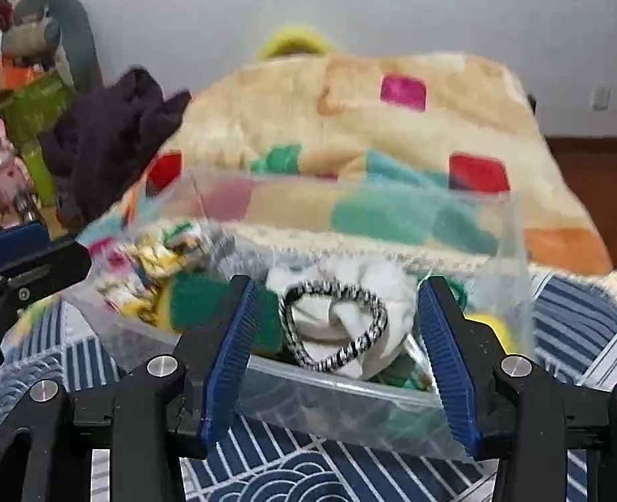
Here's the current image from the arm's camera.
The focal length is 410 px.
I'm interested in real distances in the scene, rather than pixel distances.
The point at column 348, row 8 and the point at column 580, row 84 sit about 1.0m from each other.
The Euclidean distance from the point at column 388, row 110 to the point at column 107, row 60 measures 1.5m.
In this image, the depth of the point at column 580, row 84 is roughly 1.3m.
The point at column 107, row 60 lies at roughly 1.5m from the camera.
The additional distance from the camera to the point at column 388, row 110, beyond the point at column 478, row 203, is 0.4m.
